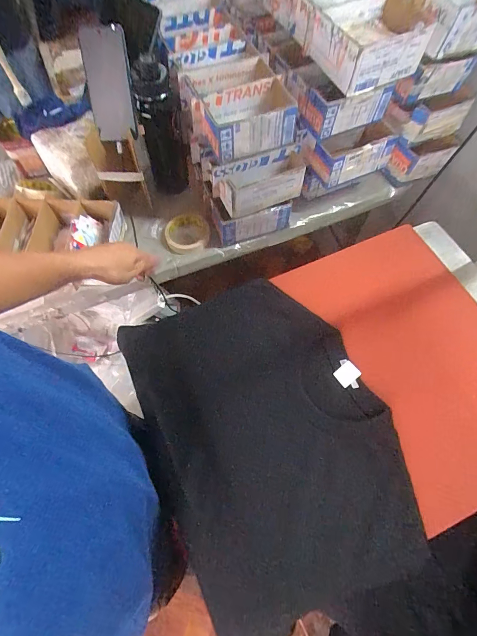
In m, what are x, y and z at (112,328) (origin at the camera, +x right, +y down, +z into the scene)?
(-0.401, 0.033, 1.106)

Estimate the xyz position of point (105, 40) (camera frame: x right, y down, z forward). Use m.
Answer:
(-0.228, -0.474, 0.593)

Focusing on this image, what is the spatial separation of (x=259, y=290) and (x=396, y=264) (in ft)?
0.753

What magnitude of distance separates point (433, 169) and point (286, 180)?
417mm

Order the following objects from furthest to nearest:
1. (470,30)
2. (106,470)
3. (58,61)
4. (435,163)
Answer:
(58,61) → (435,163) → (470,30) → (106,470)

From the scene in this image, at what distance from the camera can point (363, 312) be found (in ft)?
1.782

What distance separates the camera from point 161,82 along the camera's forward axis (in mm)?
615

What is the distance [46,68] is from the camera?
117.4cm

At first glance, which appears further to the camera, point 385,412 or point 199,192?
point 199,192

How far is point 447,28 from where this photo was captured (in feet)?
1.905

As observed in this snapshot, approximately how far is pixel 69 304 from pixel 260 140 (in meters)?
0.487

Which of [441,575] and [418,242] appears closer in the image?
[441,575]

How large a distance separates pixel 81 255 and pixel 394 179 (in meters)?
0.716

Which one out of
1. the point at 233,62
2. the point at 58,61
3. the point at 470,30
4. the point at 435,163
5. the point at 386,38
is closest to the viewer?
the point at 386,38

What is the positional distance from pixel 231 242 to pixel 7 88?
1.055 meters

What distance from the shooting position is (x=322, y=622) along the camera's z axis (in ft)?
3.395

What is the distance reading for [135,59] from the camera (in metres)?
0.592

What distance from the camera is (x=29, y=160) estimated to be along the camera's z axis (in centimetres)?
81.3

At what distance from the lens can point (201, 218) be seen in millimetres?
796

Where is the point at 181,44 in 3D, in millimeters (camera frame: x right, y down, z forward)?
(-116, -560, 711)

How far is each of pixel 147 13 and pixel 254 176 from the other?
0.402 meters

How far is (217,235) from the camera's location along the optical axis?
0.759 m

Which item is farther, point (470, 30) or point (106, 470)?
point (470, 30)
